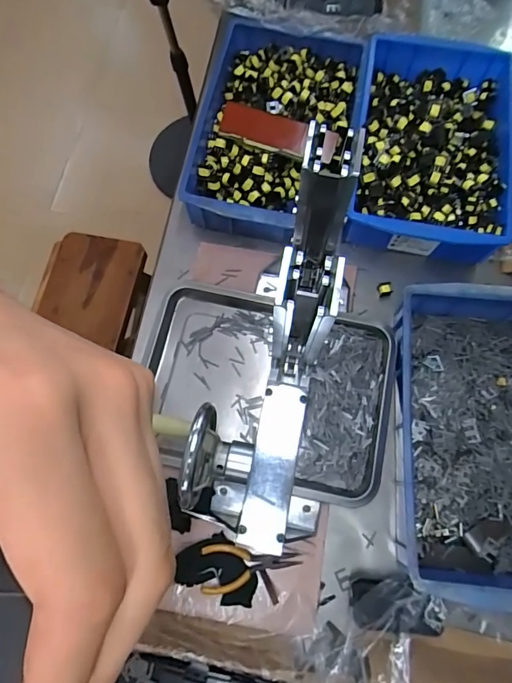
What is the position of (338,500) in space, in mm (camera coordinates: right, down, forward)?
(105, 202, 558)

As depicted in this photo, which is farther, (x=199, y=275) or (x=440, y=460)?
(x=199, y=275)

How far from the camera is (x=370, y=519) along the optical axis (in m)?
0.580

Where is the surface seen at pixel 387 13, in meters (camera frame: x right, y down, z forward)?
(0.215, -0.535, 0.679)

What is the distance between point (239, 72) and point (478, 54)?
1.244ft

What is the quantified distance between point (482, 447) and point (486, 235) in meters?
0.282

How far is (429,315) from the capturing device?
1.998 ft

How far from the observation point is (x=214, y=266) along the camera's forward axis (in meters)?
0.674

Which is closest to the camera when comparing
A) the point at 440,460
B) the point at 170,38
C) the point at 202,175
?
the point at 440,460

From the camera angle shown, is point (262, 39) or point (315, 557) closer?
point (315, 557)

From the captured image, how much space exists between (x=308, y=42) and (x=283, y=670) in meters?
0.862

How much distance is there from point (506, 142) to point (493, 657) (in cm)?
67.9

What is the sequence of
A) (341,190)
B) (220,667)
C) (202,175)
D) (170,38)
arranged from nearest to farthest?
1. (341,190)
2. (220,667)
3. (202,175)
4. (170,38)

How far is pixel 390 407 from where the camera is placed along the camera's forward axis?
0.596m

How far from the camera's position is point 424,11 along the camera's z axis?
2.440 ft

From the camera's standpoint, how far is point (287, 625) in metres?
0.530

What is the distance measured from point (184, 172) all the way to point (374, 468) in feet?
1.678

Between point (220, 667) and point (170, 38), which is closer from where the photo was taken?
point (220, 667)

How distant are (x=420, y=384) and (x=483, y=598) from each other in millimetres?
239

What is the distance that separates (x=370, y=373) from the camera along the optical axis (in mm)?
605

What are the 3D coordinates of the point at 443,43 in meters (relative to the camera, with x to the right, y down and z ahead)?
(0.290, -0.462, 0.644)

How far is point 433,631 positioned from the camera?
1.667 feet

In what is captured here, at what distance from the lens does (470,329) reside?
1.969ft
